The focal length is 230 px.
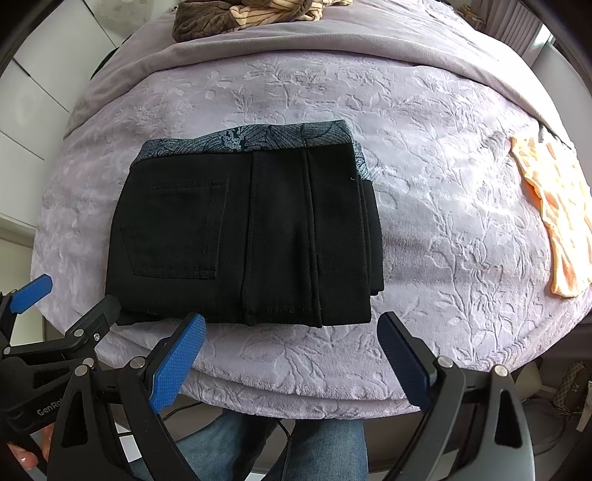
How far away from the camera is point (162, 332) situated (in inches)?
7.92

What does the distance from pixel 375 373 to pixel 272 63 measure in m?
0.436

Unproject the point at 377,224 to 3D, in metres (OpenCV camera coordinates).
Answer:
(0.075, -0.024, 0.191)

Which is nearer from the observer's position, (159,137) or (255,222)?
(255,222)

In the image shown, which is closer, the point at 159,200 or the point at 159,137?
the point at 159,200

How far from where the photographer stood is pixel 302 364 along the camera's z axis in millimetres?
184

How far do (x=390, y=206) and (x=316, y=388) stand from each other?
19.6 centimetres

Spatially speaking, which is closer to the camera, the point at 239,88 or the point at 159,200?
the point at 159,200

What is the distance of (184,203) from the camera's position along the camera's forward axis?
0.185 m

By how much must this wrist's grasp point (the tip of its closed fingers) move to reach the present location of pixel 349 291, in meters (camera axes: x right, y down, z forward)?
(0.042, -0.006, 0.036)

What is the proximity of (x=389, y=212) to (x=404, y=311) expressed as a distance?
10.4 centimetres

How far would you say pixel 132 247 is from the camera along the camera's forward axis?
173 millimetres

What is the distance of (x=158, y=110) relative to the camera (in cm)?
27.7

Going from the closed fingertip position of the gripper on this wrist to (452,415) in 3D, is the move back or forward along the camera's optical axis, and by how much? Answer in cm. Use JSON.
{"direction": "back", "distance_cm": 8.8}

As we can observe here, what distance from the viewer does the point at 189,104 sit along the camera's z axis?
26.8cm

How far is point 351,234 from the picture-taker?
0.570 ft

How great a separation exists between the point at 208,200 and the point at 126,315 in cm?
13.9

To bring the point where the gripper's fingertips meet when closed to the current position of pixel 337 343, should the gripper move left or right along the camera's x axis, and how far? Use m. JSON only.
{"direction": "right", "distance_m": 0.039}

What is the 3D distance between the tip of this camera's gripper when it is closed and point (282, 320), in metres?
0.040

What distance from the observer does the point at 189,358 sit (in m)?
0.090

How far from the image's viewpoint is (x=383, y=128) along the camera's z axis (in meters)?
0.251

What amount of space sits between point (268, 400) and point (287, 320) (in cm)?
9.7

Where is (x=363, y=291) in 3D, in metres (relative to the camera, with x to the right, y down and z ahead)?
(0.053, 0.031, 0.165)

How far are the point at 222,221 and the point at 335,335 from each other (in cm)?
13.9

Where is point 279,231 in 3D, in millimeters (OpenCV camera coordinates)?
(-10, -15, 175)
